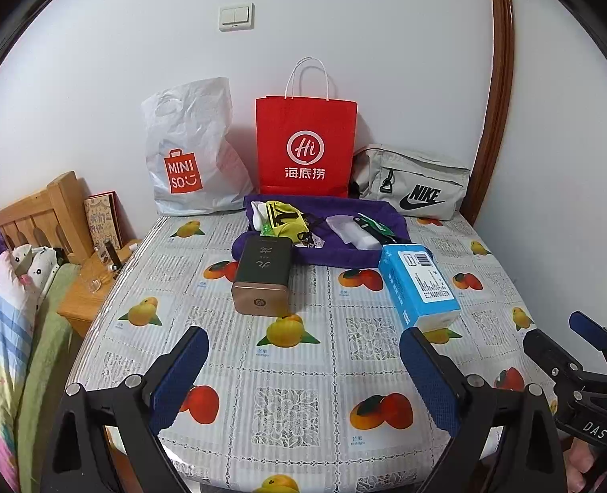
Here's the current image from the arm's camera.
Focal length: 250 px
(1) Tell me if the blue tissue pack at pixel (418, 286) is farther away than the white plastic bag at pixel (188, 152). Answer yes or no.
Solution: No.
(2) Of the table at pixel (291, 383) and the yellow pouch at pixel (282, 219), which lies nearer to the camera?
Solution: Closer: the table
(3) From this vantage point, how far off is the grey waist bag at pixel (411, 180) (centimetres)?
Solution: 57.4 centimetres.
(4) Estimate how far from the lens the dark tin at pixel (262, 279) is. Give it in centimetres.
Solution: I'd say 33.8 centimetres.
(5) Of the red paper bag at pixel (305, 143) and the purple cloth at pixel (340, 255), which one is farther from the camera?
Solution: I'd go with the red paper bag.
